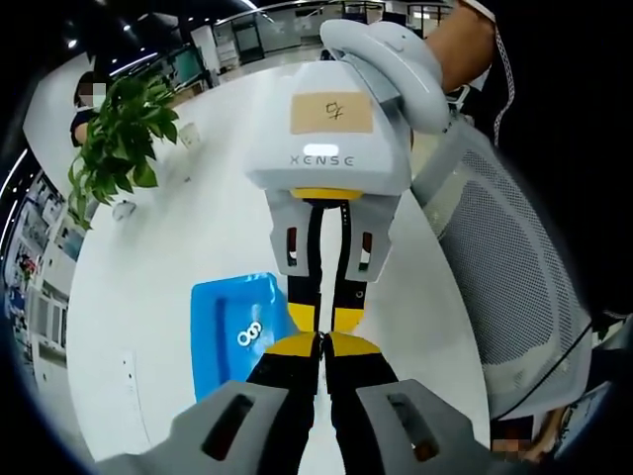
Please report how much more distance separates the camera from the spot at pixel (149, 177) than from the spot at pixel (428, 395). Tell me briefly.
Around 0.288 m deeper.
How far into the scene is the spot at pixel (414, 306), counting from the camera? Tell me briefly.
Around 0.244 m.
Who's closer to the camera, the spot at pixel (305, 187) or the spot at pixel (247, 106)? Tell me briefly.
It looks like the spot at pixel (305, 187) is nearer.
